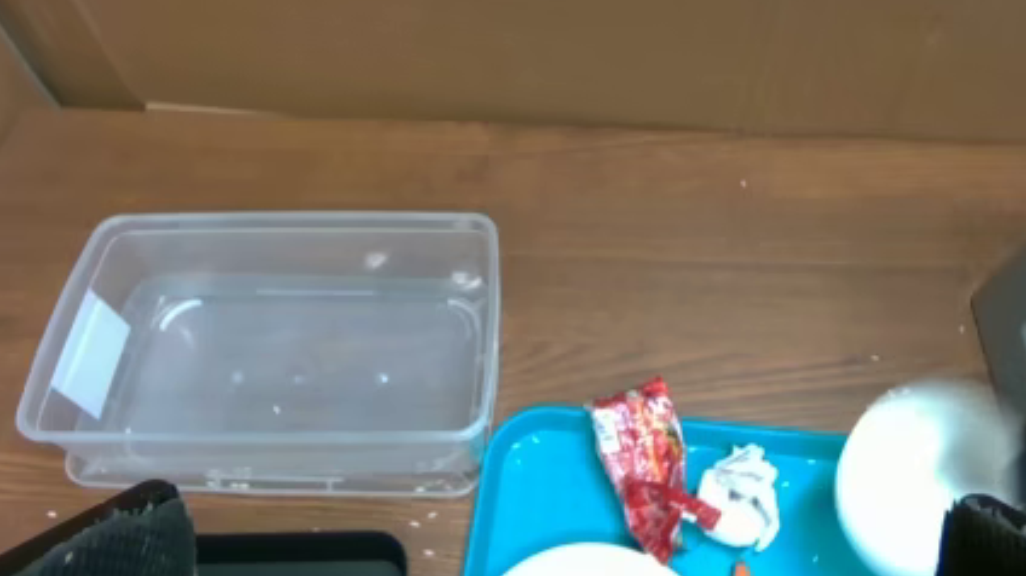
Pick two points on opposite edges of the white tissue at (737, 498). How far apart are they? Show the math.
True size ≈ 6.5 cm
Endpoints: (734, 452), (742, 546)
Size in pixels = √((742 - 734)² + (546 - 452)²) = 94 px
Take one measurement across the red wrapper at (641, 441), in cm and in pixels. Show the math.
True size ≈ 10.9 cm
Endpoints: (621, 392), (679, 533)
Size in pixels = √((679 - 621)² + (533 - 392)²) = 152 px
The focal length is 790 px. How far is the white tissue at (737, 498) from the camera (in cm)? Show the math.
Distance = focal length × true size / size in pixels = 790 × 6.5 / 94 = 54.6 cm
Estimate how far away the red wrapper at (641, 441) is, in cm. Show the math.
Distance = focal length × true size / size in pixels = 790 × 10.9 / 152 = 56.7 cm
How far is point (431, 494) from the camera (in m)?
0.587
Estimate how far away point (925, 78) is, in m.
0.742
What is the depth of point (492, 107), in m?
0.811
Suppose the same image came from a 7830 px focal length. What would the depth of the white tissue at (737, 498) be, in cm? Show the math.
Distance = focal length × true size / size in pixels = 7830 × 6.5 / 94 = 541.4 cm
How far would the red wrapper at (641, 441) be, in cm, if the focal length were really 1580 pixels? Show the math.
Distance = focal length × true size / size in pixels = 1580 × 10.9 / 152 = 113.3 cm
